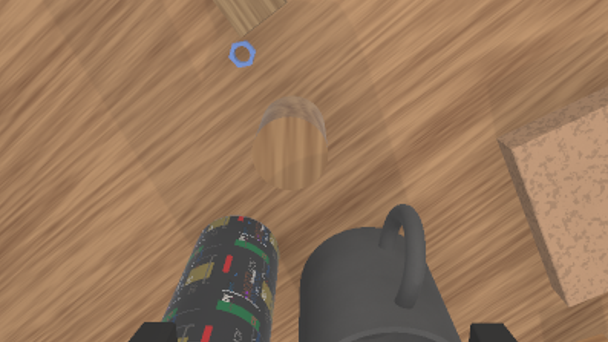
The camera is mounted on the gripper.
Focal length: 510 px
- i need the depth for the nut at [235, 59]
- That's 285 mm.
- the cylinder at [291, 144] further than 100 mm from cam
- yep
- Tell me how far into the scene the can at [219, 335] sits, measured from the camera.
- Somewhere near 206 mm.
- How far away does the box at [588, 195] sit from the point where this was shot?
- Somewhere near 288 mm.
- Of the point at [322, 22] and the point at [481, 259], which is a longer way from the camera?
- The point at [481, 259] is more distant.
